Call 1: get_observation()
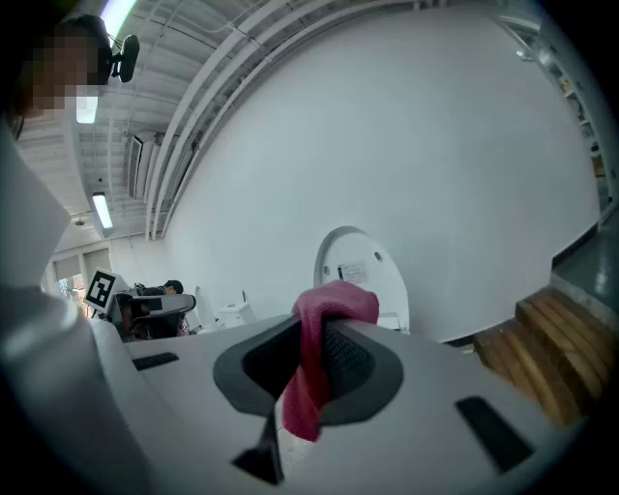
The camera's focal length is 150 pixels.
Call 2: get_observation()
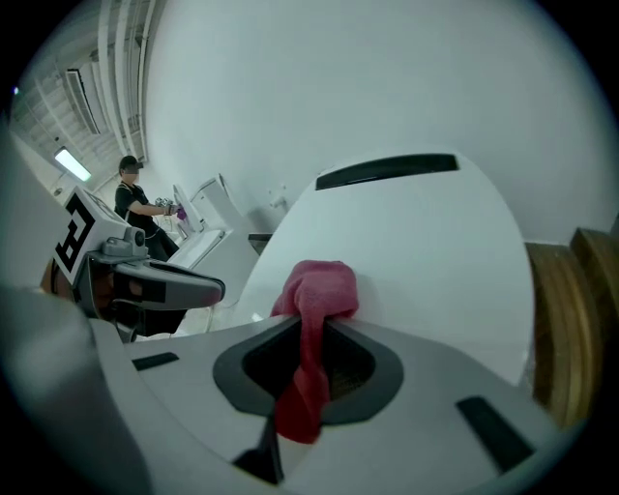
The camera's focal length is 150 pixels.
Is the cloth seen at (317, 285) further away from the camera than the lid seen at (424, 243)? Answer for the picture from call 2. no
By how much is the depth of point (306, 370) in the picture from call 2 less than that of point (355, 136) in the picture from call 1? 0.611 m
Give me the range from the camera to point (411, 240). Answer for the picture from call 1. about 0.678 m
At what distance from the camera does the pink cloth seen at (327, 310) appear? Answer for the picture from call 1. about 0.095 m
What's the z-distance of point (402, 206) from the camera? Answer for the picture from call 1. about 0.671 m
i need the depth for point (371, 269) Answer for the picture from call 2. about 0.146 m
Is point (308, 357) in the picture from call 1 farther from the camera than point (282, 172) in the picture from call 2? no
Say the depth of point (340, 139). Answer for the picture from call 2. about 0.495 m
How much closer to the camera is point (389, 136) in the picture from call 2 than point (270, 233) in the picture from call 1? 0.702 m
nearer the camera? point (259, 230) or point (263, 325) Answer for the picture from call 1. point (263, 325)
